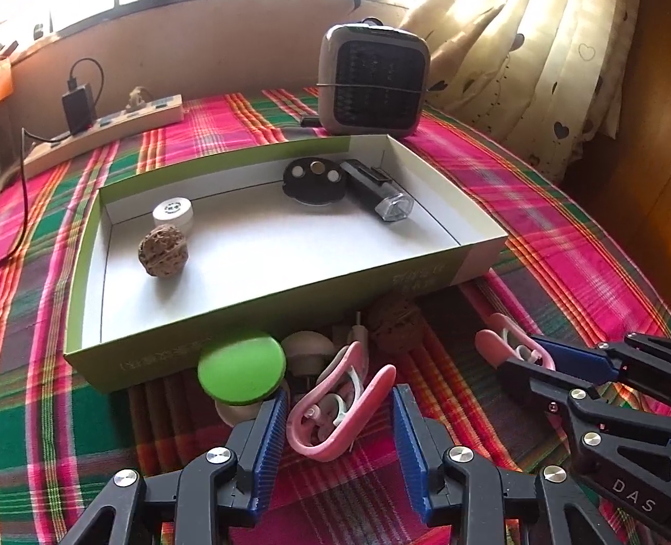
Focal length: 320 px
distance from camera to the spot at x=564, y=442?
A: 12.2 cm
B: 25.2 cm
A
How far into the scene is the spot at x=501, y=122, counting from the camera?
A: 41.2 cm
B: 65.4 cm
B
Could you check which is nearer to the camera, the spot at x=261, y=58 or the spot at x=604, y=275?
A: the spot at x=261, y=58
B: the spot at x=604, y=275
B
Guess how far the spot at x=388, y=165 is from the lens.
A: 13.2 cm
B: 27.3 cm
B
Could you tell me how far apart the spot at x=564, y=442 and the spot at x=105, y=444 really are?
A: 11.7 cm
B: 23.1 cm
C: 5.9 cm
B
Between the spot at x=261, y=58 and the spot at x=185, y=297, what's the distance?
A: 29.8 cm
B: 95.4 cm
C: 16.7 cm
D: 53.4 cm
D
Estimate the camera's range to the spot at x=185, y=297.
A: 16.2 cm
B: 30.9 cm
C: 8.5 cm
A
